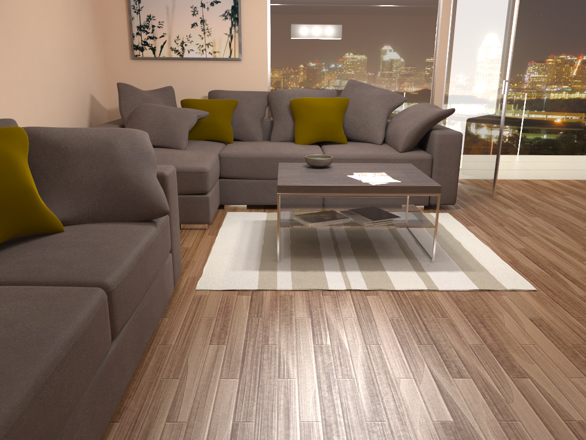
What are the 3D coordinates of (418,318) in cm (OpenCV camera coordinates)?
(69, 54, 279)

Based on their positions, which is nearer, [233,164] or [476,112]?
[233,164]

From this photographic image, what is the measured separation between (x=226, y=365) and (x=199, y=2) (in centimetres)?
465

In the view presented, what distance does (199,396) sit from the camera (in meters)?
2.11

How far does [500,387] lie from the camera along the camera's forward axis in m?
2.19

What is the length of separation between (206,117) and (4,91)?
6.56ft

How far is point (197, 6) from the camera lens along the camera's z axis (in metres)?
5.71

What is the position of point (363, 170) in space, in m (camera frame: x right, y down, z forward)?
(0.54, -0.38, 3.93)

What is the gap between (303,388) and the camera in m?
2.17

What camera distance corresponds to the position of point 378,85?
604 cm

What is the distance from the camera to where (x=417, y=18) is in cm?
583

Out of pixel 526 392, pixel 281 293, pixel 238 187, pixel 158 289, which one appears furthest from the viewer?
pixel 238 187

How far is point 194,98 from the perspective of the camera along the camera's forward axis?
6007 millimetres

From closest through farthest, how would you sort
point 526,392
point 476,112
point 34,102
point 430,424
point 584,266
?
1. point 430,424
2. point 526,392
3. point 584,266
4. point 34,102
5. point 476,112

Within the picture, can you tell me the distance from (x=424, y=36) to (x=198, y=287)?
4.30 m

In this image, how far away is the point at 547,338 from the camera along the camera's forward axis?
259 cm

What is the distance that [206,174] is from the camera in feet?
13.6

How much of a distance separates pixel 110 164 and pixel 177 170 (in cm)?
156

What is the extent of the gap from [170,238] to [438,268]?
70.8 inches

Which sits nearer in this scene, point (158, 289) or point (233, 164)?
point (158, 289)

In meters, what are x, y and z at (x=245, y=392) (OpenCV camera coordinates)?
(-0.20, 0.73, 2.14)

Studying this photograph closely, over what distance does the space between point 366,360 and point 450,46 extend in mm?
4628

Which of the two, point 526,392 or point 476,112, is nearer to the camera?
point 526,392
